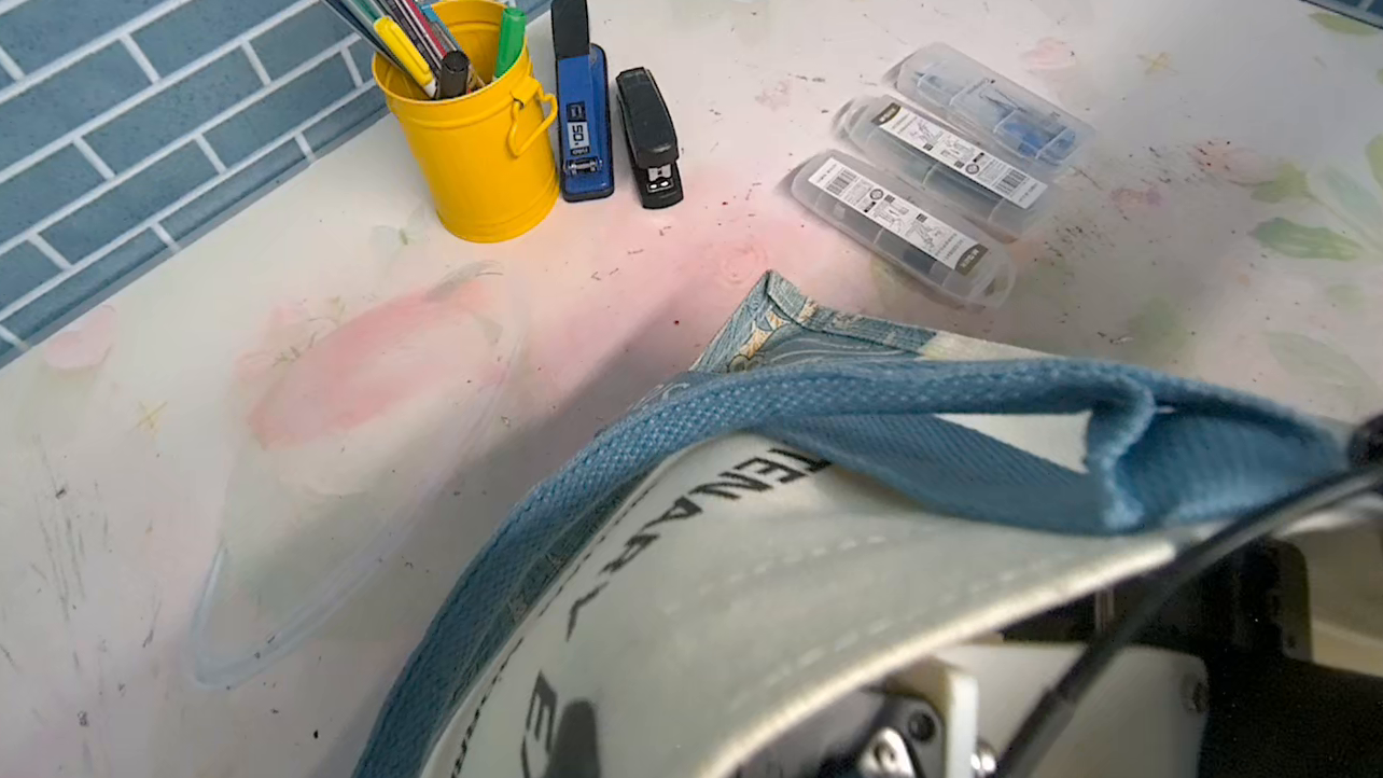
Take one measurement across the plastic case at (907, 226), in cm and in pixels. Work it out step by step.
True size ~ 14.3 cm
Endpoints: (807, 161), (1007, 291)
Size in the image = sqrt((1007 - 807)**2 + (291 - 161)**2) = 239 px
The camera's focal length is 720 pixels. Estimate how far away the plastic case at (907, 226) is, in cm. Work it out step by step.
Depth = focal length * true size / size in the image = 720 * 14.3 / 239 = 43.1 cm
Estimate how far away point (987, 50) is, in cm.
54.9
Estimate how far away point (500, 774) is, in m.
0.115
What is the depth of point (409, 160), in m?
0.552
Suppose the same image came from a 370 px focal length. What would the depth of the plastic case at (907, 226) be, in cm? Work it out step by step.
Depth = focal length * true size / size in the image = 370 * 14.3 / 239 = 22.1 cm
